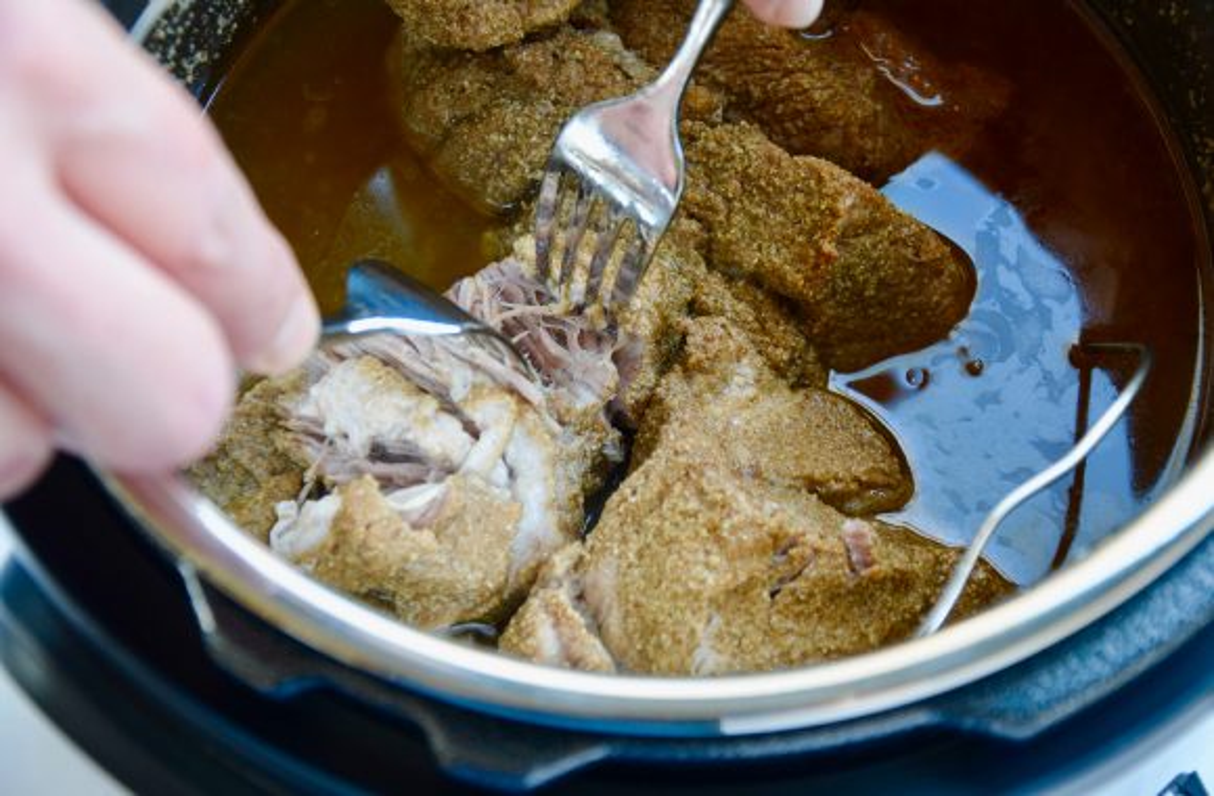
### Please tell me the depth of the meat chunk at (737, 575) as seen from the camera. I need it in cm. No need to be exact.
39 cm.

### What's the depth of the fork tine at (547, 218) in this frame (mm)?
430 mm.

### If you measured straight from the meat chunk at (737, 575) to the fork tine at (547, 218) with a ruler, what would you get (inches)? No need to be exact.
3 in.

